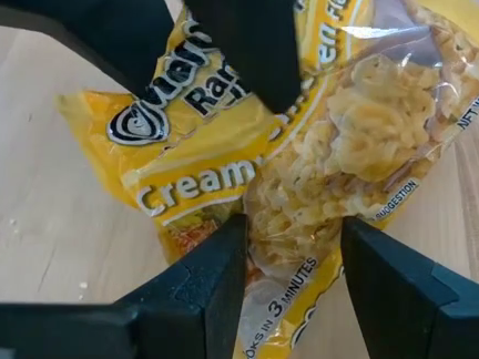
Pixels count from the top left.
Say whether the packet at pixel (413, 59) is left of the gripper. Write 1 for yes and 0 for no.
0
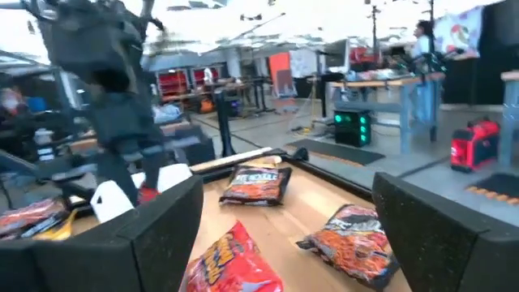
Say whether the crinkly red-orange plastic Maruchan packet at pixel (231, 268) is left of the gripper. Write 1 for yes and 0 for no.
1
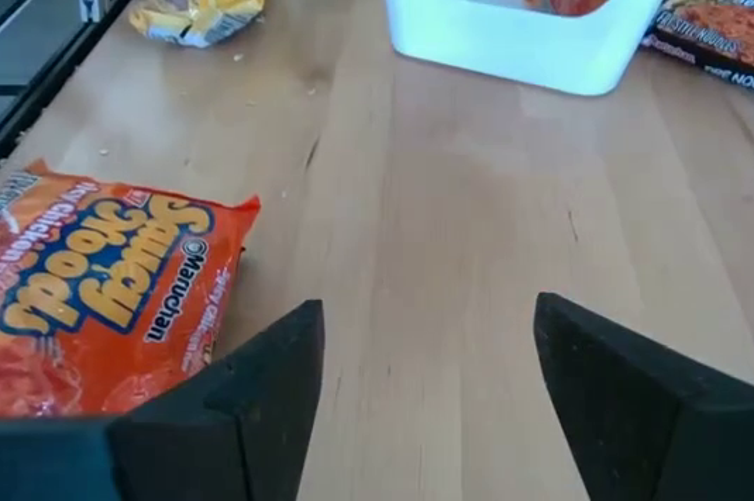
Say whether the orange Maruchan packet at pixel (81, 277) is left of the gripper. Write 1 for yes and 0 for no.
1
